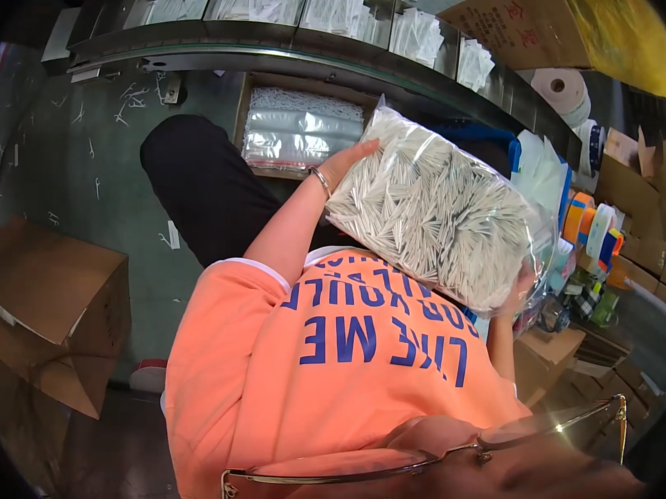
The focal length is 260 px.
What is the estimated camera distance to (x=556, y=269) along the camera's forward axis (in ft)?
2.408

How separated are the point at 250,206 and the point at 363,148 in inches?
7.03

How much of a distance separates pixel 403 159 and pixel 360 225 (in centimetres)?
11.8

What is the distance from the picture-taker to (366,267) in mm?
353

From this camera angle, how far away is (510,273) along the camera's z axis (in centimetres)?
33.3

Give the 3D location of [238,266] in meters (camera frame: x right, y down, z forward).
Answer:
(-0.113, 0.021, 0.293)

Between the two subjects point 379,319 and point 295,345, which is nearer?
point 295,345

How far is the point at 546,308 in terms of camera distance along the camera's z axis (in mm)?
760

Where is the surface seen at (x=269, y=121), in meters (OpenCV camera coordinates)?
(-0.164, -0.328, 0.588)

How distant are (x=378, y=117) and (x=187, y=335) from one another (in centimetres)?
37.7

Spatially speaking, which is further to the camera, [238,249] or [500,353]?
[500,353]

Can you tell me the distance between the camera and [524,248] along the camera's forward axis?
0.318 metres

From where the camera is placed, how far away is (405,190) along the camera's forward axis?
35.4 cm

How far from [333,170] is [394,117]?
123 millimetres

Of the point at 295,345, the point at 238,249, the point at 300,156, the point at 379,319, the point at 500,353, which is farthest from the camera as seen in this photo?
the point at 300,156

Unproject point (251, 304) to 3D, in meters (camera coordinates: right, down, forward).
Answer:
(-0.083, 0.056, 0.247)

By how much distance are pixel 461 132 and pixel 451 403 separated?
0.626 metres

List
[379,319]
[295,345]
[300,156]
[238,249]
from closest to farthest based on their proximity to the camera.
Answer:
[295,345] → [379,319] → [238,249] → [300,156]

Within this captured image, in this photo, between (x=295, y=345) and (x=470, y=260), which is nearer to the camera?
(x=295, y=345)

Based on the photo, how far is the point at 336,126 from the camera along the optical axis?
64.4 centimetres

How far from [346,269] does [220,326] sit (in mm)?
191

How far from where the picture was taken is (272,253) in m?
0.323

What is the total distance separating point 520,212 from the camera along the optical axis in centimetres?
29.7
